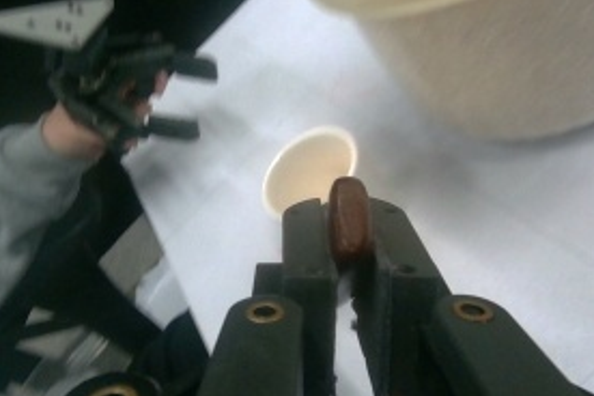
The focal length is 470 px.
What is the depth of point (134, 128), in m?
0.382
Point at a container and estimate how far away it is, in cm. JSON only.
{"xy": [526, 39], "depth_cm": 19.7}
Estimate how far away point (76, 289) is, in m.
0.538
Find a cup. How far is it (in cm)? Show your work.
Position in the image: (317, 160)
Endpoints: (265, 209), (348, 133)
Apparent size = sqrt((348 - 265)**2 + (209 - 133)**2) = 113 px
Actual size ~ 6.4 cm
Depth = focal length * actual size / apparent size = 470 * 6.4 / 113 = 26.6 cm
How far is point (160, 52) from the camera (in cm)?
41.3
